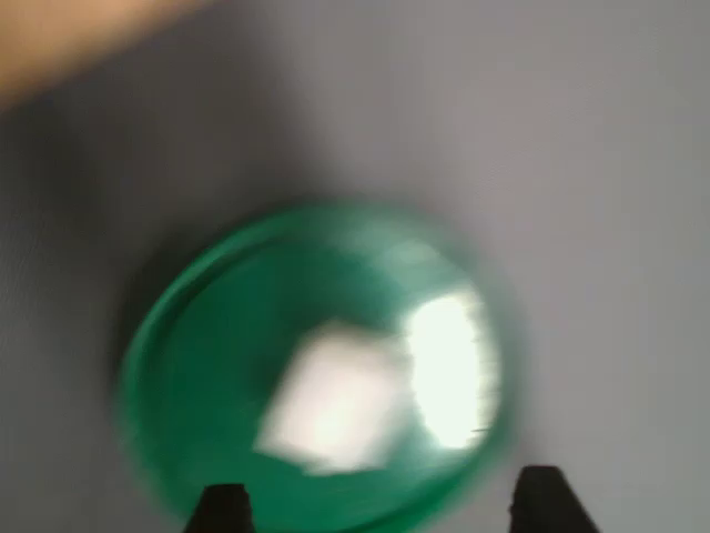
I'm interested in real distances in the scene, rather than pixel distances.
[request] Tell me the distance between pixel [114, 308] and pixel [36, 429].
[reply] 38 millimeters.
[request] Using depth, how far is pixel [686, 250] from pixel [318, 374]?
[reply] 98 millimeters.
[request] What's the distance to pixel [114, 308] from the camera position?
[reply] 159 millimeters.
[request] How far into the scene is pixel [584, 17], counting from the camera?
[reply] 147 millimeters.
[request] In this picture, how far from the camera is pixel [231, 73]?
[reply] 146 millimeters.
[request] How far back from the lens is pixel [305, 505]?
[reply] 180 millimeters.
